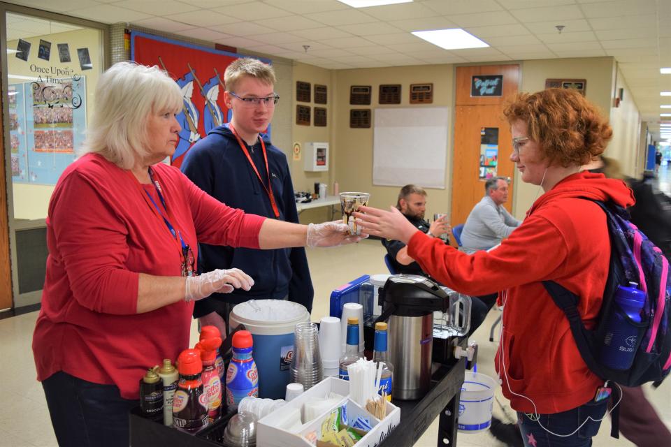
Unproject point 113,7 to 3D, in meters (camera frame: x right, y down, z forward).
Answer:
(-2.16, -2.10, 5.11)

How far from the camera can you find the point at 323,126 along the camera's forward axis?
9531 mm

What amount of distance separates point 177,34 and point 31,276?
3289mm

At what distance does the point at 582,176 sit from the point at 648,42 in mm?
6124

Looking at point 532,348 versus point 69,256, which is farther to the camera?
point 532,348

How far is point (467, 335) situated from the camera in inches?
83.8

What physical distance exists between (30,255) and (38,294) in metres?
0.40

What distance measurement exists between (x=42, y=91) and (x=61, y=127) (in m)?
0.39

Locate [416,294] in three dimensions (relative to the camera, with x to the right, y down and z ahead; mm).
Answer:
(242, 211, 1561)

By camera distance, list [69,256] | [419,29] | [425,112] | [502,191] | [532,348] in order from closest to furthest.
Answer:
[69,256] < [532,348] < [502,191] < [419,29] < [425,112]

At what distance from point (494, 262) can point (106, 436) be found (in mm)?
1214

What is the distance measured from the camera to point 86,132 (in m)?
1.58

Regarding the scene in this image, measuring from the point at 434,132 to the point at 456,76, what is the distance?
3.13 feet

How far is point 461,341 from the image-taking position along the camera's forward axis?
202cm

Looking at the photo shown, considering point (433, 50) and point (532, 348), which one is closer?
point (532, 348)

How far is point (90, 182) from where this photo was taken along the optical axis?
1399mm

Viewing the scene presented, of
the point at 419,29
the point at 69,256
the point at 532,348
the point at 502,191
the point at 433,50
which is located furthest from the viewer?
the point at 433,50

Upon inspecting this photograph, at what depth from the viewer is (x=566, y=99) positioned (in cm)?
163

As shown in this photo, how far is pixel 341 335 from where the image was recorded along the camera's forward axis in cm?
156

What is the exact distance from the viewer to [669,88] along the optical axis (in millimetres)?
11219

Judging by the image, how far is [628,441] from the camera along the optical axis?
294 centimetres

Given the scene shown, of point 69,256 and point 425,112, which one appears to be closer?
point 69,256

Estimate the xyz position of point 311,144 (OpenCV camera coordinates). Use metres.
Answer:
(-0.42, -1.36, 9.09)
